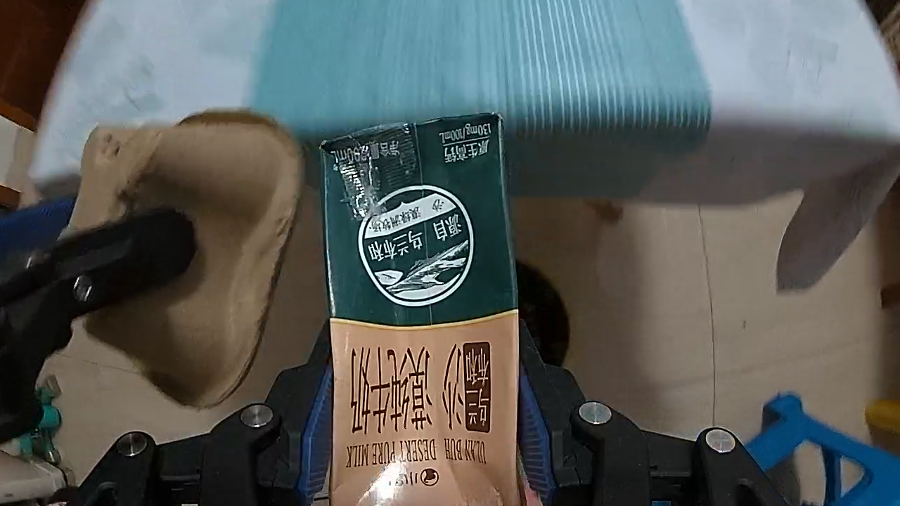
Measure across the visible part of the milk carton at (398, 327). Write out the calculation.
Physical span: about 4.0 cm
Edge pixels: (329, 330), (517, 322)
Span in pixels = sqrt((517 - 329)^2 + (330 - 322)^2) = 188 px
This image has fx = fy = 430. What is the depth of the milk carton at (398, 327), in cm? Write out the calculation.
Distance = focal length * physical span / span in pixels = 430 * 4.0 / 188 = 9.1 cm
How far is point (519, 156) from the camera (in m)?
0.18
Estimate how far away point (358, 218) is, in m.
0.09
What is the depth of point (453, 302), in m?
0.09
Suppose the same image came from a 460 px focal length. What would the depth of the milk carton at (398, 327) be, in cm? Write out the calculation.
Distance = focal length * physical span / span in pixels = 460 * 4.0 / 188 = 9.8 cm
